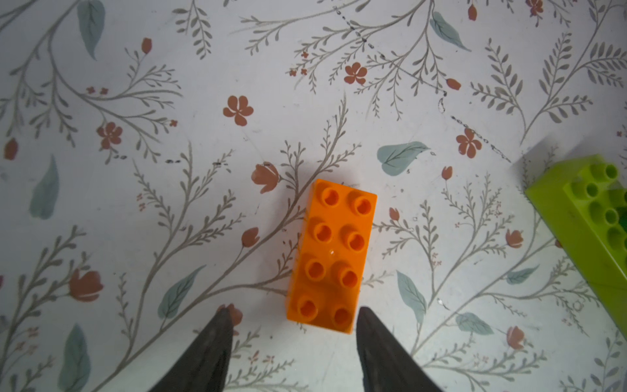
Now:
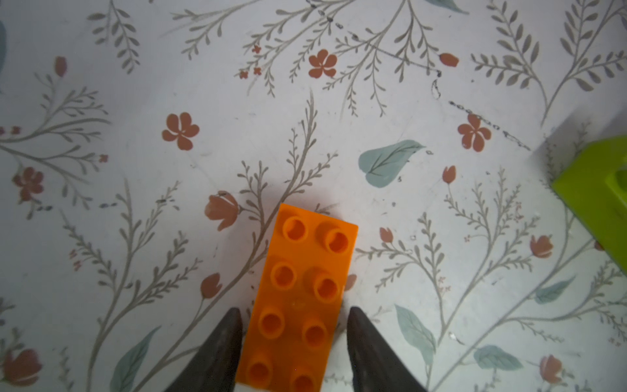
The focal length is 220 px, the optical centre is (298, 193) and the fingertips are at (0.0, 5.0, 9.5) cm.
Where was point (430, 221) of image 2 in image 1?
[429, 207]
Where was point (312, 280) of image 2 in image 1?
[345, 235]
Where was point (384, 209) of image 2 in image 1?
[394, 194]
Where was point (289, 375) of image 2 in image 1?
[330, 309]
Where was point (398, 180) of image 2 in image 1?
[407, 172]
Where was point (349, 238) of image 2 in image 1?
[372, 206]
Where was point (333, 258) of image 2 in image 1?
[361, 219]
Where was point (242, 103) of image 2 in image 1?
[289, 95]
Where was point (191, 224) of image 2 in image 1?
[239, 185]
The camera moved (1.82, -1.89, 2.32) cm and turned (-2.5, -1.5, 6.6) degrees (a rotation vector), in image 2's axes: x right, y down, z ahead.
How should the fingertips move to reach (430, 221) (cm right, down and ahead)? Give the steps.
Same point in image 1: (429, 207)
Lens distortion: small
With the camera's turn undone = (429, 207) rotated by (2.5, 1.5, -6.6) degrees = (437, 182)
Parallax in y = 182 - 221 = -39 px
Pixels from centre = 182 - 193 = -11 px
Depth = (focal length * move down - pixels from centre * move ahead) / parallax = (220 * (-1.89) - (-11) * 2.32) / (-39) = (-415.8 - (-25.52)) / (-39) = -390.28 / (-39) = 10.0 cm
Right of the camera = (x - centre x) * depth / focal length = (430 - 298) * 10.0 / 220 = 6.0 cm
Down from the camera = (y - centre y) * depth / focal length = (221 - 193) * 10.0 / 220 = 1.3 cm
Offset = (right, down, depth) - fingertips = (6.0, 1.3, 10.0) - (0.0, 5.0, 9.5) = (6.0, -3.7, 0.5) cm
Between the fingers? no
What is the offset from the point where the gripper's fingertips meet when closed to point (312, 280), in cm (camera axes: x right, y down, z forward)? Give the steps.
Same point in image 1: (345, 235)
Lens distortion: small
With the camera's turn undone = (345, 235) rotated by (2.5, 1.5, -6.6) degrees = (355, 219)
Parallax in y = 219 - 280 = -61 px
Pixels from centre = 219 - 193 = 26 px
Depth = (focal length * move down - pixels from centre * move ahead) / parallax = (220 * (-1.89) - 26 * 2.32) / (-61) = (-415.8 - 60.32) / (-61) = -476.12 / (-61) = 7.8 cm
Right of the camera: about 0.5 cm
Down from the camera: about 2.9 cm
Offset = (right, down, depth) - fingertips = (0.5, 2.9, 7.8) - (0.0, 5.0, 9.5) = (0.5, -2.1, -1.7) cm
Between the fingers? no
